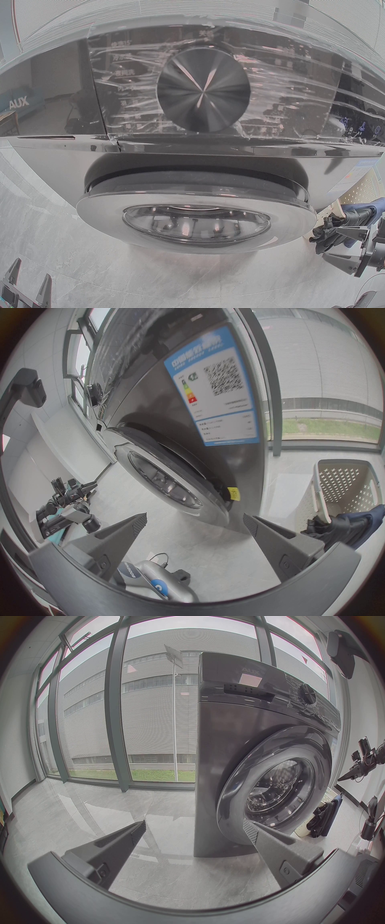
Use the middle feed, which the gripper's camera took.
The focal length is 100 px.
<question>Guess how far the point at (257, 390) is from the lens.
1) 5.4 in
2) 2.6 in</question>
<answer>2</answer>
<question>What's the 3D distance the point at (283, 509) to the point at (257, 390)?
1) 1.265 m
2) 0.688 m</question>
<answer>2</answer>
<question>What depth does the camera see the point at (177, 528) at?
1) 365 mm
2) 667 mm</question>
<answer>2</answer>
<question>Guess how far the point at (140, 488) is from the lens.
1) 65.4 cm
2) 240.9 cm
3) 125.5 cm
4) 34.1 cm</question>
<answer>3</answer>
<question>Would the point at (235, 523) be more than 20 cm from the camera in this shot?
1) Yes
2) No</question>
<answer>1</answer>
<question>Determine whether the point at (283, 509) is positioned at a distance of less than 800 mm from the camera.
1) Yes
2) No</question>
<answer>1</answer>
